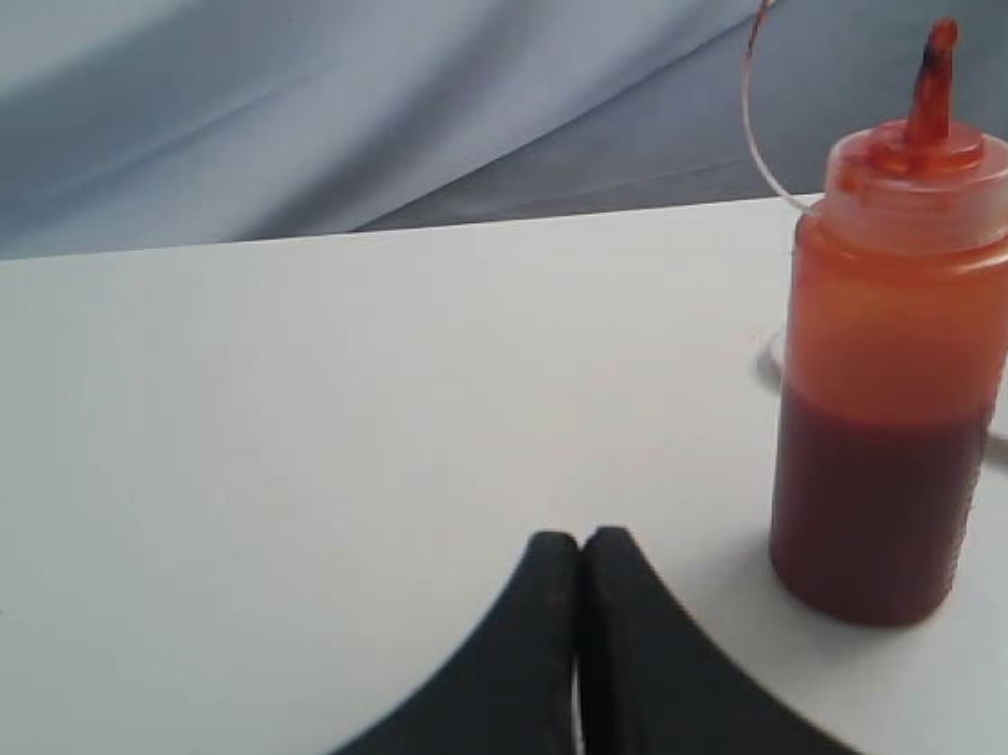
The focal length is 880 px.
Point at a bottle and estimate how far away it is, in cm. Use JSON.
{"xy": [898, 343], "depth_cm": 27.8}
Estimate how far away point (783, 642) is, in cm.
34.0
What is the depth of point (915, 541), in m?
0.318
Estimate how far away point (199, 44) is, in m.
1.008
